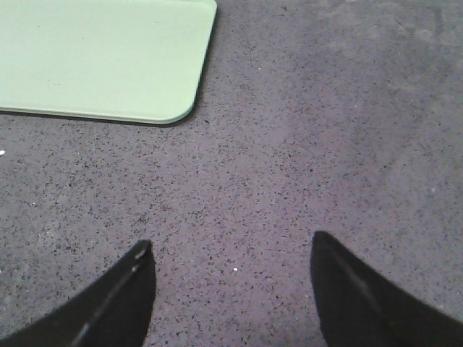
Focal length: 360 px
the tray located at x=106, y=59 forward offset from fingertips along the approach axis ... 374 mm
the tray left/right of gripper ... Left
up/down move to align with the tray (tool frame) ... Up by 37 mm
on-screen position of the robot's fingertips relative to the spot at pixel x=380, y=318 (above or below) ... Above
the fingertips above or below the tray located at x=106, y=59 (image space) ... Below
